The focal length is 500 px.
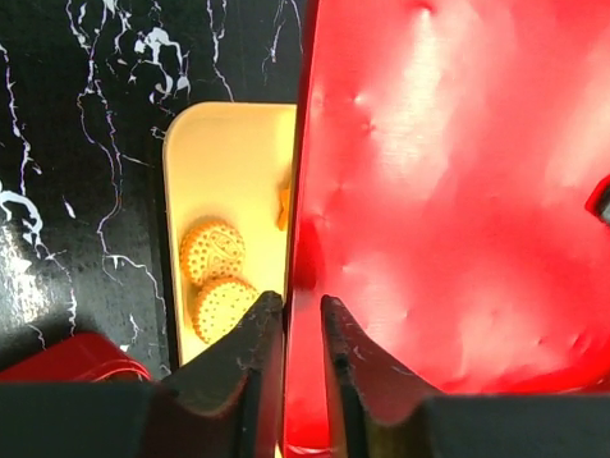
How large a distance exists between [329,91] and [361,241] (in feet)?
0.157

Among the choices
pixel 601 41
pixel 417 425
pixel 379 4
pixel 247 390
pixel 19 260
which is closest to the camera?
pixel 417 425

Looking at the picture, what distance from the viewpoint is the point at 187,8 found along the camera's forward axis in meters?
0.323

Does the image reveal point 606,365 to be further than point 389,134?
Yes

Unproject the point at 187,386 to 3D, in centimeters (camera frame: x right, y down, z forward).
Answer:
(-1.8, 2.4, 7.7)

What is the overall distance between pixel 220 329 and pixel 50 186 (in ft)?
0.452

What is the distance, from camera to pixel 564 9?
0.144 metres

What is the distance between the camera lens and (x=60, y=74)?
0.279 m

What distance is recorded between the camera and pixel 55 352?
0.935ft

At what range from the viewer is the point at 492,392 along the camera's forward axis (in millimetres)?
210

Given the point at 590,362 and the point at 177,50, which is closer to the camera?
the point at 590,362

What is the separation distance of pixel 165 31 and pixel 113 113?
6.3 centimetres

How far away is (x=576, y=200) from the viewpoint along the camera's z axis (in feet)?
0.589

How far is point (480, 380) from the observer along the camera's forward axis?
205 millimetres

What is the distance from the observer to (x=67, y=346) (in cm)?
28.9

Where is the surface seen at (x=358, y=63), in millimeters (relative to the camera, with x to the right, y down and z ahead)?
(14, -44, 132)

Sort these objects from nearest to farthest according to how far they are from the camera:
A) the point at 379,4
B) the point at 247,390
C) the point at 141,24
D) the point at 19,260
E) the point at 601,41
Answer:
the point at 247,390
the point at 379,4
the point at 601,41
the point at 19,260
the point at 141,24

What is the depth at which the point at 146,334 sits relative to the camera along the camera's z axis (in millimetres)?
331

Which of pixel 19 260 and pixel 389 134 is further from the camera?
pixel 19 260

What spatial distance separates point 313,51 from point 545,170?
9.6 centimetres

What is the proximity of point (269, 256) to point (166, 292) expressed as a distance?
8.4cm

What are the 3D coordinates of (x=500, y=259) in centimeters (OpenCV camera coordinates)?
(7.2, 1.1, 18.1)

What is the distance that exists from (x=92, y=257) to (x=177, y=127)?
0.096 m
